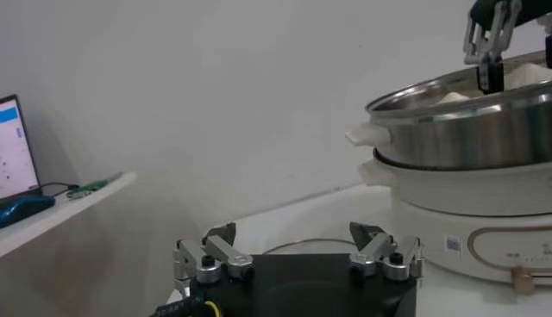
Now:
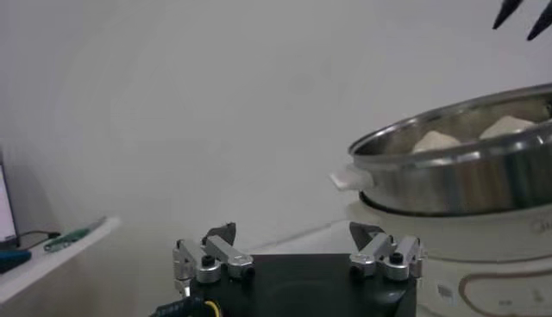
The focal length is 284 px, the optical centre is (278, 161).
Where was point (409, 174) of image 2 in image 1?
[425, 128]
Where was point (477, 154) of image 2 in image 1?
[498, 107]
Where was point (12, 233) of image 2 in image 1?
[34, 184]
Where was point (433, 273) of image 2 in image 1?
[443, 229]
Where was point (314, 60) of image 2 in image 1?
[332, 19]
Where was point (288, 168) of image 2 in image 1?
[300, 131]
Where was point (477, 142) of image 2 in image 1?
[500, 94]
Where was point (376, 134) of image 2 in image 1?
[395, 95]
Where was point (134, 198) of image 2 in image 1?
[149, 155]
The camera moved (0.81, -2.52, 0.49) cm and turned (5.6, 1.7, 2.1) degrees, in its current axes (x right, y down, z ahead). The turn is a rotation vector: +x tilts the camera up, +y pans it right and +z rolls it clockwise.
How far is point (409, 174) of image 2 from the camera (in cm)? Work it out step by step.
Same point in image 1: (425, 128)
Lens distortion: small
Corrected for the turn = (425, 128) rotated by (-5.6, -1.7, -2.1) degrees = (413, 151)
Shift in y = 151 - 174 = -23 px
Pixels from centre = 151 - 161 = -10 px
Depth = (focal length * move down - pixels from centre * move ahead) / shift = (284 * (-2.52) - (-10) * 0.49) / (-23) = (-715.68 - (-4.9)) / (-23) = -710.78 / (-23) = 30.9 cm
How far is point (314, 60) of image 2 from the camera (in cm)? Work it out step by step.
Same point in image 1: (332, 19)
Lens distortion: small
Corrected for the turn = (332, 19) rotated by (-5.6, -1.7, -2.1) degrees = (317, 51)
Shift in y = 51 - 60 = -9 px, too small to triangulate
Depth ~ 66.2 cm
